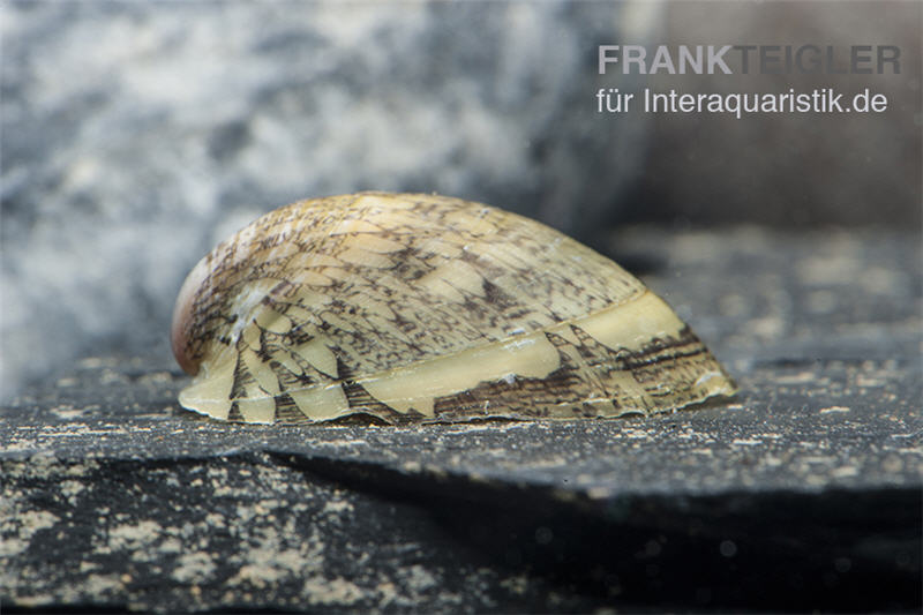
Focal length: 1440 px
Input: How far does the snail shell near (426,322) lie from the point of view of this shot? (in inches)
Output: 2.3 in
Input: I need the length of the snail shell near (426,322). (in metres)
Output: 0.022 m
